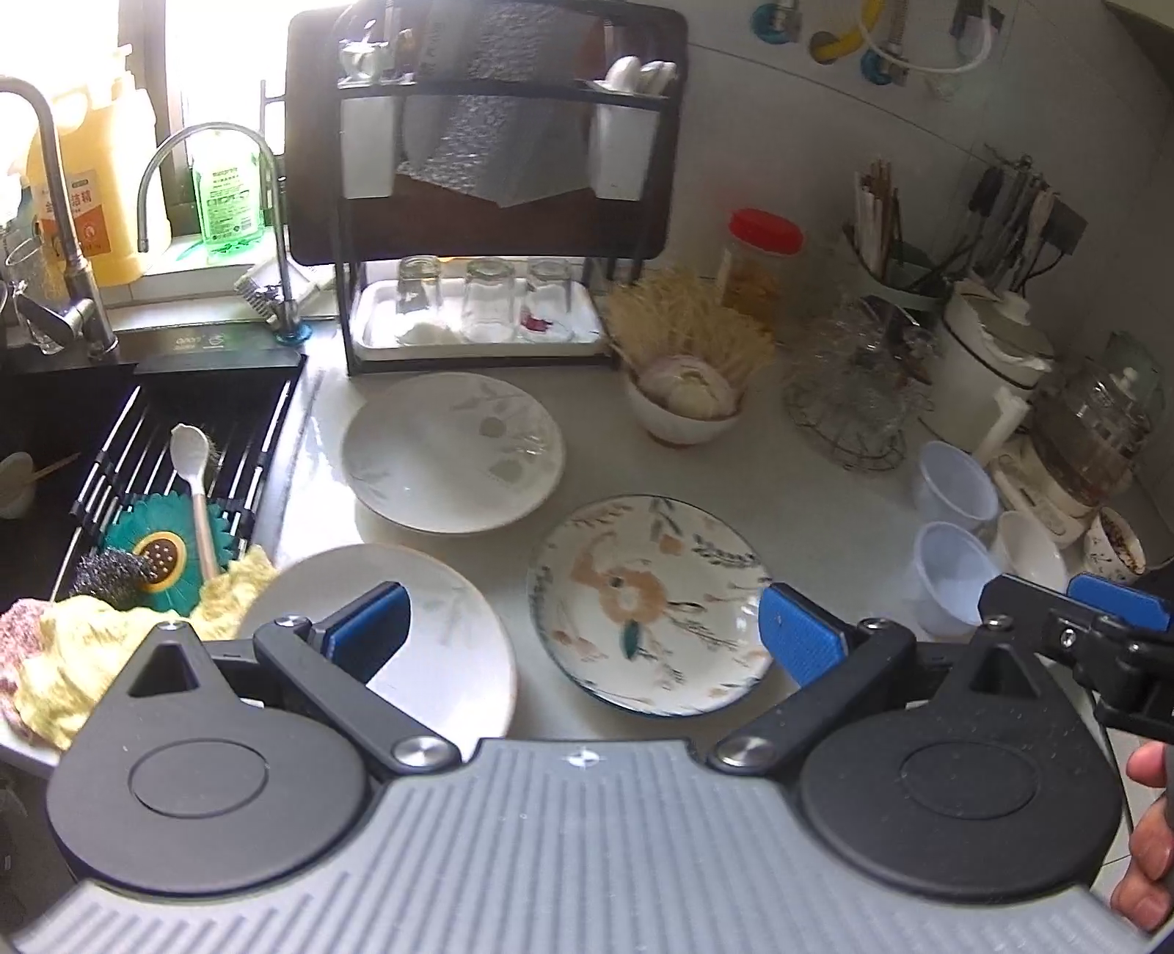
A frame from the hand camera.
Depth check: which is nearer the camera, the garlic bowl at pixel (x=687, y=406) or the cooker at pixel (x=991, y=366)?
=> the garlic bowl
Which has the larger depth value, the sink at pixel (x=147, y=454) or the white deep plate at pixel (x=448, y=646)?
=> the sink
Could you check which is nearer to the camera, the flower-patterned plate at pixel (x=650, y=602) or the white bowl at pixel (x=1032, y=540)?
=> the flower-patterned plate
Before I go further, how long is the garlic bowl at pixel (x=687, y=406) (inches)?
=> 3.4 inches
